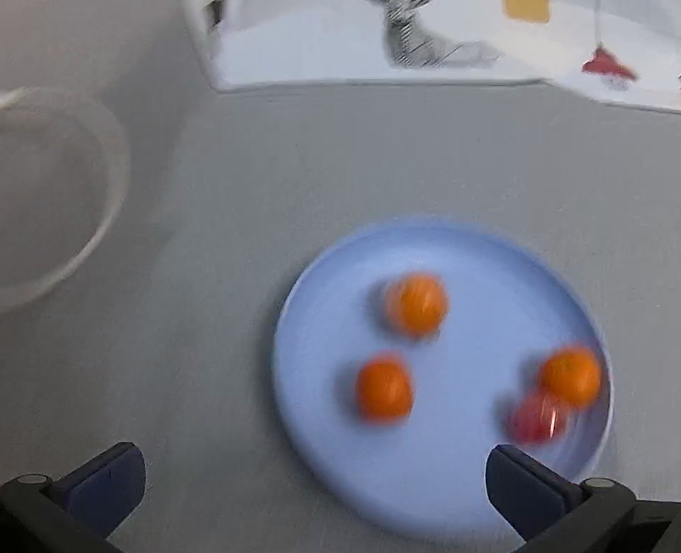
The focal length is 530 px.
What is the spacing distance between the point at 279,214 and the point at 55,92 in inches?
6.97

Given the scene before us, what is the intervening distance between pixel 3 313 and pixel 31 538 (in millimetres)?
139

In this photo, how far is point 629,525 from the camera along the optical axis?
7.8cm

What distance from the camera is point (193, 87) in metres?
0.40

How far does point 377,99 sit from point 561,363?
11.62 inches

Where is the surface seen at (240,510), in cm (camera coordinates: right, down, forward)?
(-4.8, 11.4, 23.6)

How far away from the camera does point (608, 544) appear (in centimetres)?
7.5

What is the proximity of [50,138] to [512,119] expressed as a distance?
1.280 feet

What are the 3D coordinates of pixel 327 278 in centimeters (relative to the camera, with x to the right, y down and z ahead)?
(-0.8, 0.1, 31.4)

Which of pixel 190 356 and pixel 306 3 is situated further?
pixel 306 3

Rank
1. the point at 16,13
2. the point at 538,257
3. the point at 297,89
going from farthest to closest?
the point at 297,89, the point at 538,257, the point at 16,13

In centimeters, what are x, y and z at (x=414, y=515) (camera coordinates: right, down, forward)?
(3.7, 11.8, 24.0)

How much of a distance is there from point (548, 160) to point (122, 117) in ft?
1.12

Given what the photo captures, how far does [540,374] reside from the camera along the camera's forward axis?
28.3 cm

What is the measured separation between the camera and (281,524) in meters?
0.24

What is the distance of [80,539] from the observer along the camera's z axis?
6.8cm

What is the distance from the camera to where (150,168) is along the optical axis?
0.31m

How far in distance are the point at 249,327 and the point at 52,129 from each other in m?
0.15

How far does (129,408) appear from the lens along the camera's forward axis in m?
0.23

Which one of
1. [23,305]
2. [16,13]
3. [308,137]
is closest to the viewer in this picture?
[23,305]

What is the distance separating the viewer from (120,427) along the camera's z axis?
0.22m

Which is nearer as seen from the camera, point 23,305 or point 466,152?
point 23,305

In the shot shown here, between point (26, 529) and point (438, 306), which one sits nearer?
point (26, 529)
